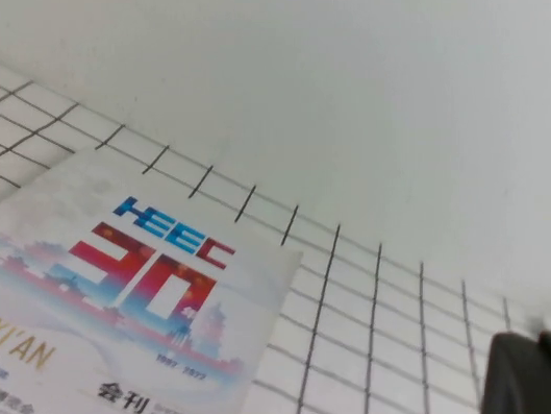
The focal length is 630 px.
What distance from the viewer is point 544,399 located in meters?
0.09

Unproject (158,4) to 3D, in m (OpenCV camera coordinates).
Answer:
(-0.106, -0.184, 0.580)

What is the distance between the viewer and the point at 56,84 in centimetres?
64.2

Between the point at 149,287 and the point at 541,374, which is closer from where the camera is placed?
the point at 541,374

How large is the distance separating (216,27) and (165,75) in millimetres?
73

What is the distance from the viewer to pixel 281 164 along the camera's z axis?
639mm

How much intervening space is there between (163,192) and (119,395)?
0.23 meters

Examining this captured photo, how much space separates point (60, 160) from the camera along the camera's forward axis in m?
0.55

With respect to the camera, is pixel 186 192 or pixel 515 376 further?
pixel 186 192

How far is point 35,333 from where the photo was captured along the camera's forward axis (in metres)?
0.38

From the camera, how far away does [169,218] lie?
0.53 meters

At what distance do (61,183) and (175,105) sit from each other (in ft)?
0.53

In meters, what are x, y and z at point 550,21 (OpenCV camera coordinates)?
(0.224, -0.151, 0.517)

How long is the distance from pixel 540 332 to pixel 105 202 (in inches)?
18.00

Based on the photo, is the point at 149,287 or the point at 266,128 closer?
the point at 149,287

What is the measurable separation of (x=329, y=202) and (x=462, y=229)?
137mm

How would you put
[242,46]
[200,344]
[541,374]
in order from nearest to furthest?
1. [541,374]
2. [200,344]
3. [242,46]

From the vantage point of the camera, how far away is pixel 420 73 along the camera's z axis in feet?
1.84

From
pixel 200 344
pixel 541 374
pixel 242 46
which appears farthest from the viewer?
pixel 242 46

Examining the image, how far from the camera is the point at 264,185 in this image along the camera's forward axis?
0.66 m

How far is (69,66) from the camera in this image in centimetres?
62.9

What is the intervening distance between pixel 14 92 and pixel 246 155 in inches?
9.00

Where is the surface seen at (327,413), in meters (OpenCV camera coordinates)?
(0.036, 0.143, 0.439)
